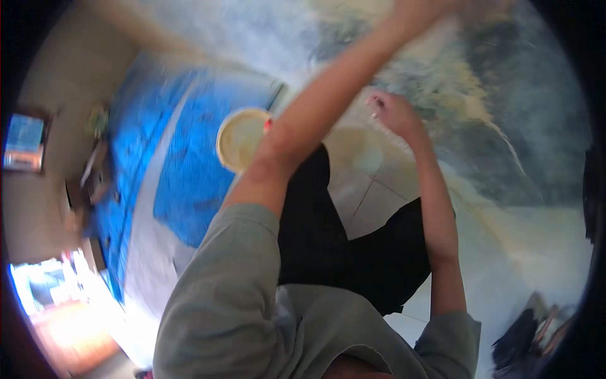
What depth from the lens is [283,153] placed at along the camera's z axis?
21.3 cm

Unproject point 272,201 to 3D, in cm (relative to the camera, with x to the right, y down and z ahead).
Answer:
(-2.9, 0.7, 20.2)

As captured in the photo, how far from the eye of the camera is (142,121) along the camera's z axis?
73.9 cm

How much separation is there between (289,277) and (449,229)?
33.7cm

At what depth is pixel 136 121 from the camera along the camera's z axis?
0.75 m

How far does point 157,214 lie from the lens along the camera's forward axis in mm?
714

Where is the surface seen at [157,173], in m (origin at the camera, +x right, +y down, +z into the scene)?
(-0.665, -0.095, 0.718)

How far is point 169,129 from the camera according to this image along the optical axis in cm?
71.6

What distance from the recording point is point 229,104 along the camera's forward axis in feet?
2.27

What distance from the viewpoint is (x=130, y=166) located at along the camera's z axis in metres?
0.75

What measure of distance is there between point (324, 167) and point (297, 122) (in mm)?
216

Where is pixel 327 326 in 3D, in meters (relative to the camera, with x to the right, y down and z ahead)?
(0.032, 0.157, 0.191)

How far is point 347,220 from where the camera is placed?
638 mm

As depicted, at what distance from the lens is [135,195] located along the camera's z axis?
0.74 m

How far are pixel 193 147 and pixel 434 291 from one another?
89.3 cm
